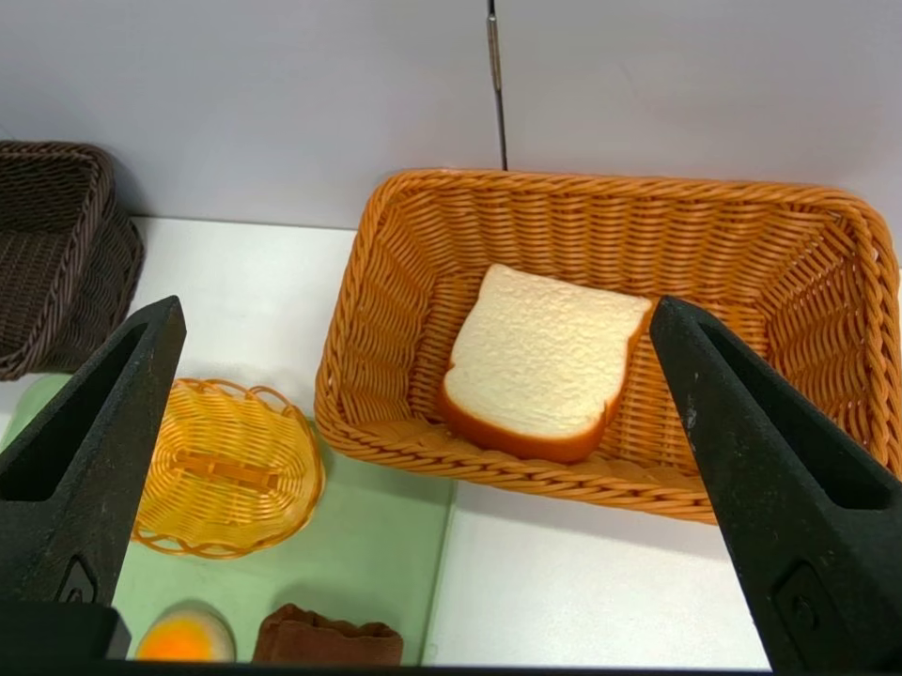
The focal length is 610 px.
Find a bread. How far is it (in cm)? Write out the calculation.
Location: (552, 331)
Endpoints: (457, 335), (620, 393)
Apparent span = √((620 − 457)² + (393 − 335)²) = 173 px
Actual span ≈ 10.1 cm
Distance from the camera = focal length × actual span / apparent span = 610 × 10.1 / 173 = 35.6 cm
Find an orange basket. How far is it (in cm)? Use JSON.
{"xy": [769, 252], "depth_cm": 36.7}
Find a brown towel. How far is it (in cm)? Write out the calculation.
Location: (302, 637)
Endpoints: (258, 632), (400, 637)
Apparent span = √((400 − 258)² + (637 − 632)²) = 142 px
Actual span ≈ 8.6 cm
Distance from the camera = focal length × actual span / apparent span = 610 × 8.6 / 142 = 36.9 cm
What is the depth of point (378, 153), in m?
0.411
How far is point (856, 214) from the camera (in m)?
0.326
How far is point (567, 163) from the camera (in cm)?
37.6
